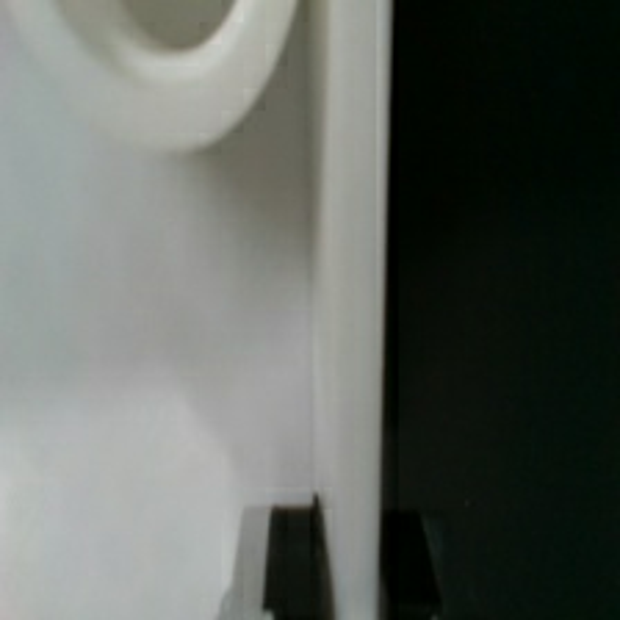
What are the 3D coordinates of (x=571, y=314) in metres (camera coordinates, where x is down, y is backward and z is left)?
(0.001, -0.098, -0.058)

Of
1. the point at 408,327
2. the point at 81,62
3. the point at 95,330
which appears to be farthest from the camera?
the point at 408,327

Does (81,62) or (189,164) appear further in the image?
(189,164)

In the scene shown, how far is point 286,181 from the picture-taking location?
6.8 centimetres

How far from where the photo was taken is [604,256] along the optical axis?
0.317 ft

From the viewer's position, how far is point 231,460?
7.6 cm

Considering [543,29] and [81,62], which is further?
[543,29]

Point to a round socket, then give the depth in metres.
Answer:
[172,62], 0.051 metres

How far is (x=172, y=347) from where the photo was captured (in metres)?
0.071

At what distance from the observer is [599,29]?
0.282ft

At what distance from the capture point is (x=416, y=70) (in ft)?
0.267

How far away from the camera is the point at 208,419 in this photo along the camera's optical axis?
0.074 m

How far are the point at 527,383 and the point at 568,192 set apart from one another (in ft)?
0.083

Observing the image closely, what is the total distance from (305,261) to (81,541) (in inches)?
1.85

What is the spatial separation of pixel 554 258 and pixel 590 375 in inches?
0.83

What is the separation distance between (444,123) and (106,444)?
69 millimetres

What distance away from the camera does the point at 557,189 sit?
0.092 m

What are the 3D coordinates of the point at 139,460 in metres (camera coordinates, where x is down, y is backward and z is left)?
(0.015, -0.074, 0.029)
